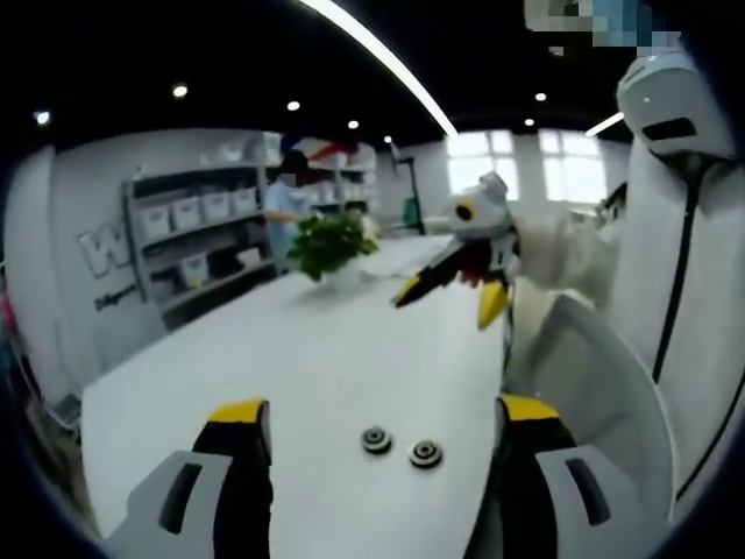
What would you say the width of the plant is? 29.3 centimeters
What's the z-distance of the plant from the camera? 88.0 centimeters
